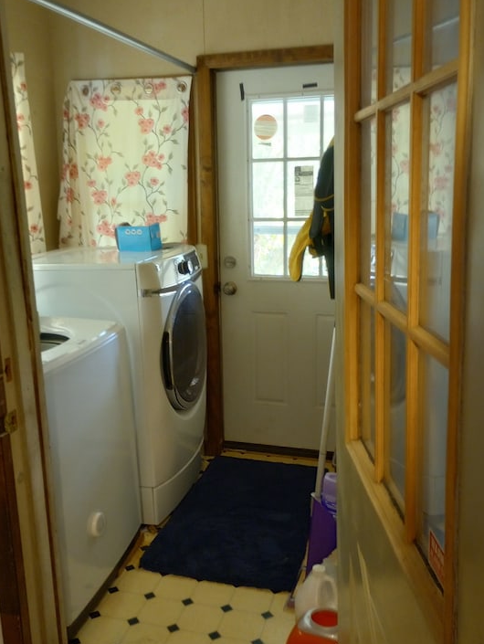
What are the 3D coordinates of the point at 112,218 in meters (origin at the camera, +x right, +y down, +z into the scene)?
(-0.67, -0.53, 3.13)

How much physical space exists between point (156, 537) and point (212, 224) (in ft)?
4.92

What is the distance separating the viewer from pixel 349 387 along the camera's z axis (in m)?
1.18

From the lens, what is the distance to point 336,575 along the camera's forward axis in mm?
1776

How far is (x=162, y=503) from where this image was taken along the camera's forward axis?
2593 millimetres

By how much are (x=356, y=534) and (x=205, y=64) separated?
2429 millimetres

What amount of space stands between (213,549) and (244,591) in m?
0.27

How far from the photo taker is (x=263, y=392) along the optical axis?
3270 millimetres

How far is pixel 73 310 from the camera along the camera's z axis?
2.47 meters

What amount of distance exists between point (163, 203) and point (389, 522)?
2.42 metres

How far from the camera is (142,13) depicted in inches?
117

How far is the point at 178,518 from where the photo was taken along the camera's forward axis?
2662 mm

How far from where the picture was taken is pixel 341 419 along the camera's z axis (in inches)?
50.7

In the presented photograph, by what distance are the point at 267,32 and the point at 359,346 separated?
86.3 inches

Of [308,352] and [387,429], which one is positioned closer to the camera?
[387,429]

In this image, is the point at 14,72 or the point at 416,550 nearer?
the point at 416,550

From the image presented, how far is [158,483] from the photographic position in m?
2.56

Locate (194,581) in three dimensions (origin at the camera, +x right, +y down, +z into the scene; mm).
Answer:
(-180, 970, 2290)

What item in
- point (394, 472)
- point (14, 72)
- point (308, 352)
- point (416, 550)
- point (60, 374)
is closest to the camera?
point (416, 550)

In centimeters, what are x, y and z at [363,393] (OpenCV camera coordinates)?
(23, 14, 117)

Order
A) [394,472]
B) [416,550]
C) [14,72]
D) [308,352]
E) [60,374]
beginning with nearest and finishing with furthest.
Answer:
[416,550]
[394,472]
[60,374]
[14,72]
[308,352]

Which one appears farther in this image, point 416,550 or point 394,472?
point 394,472

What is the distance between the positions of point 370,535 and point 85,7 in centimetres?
294
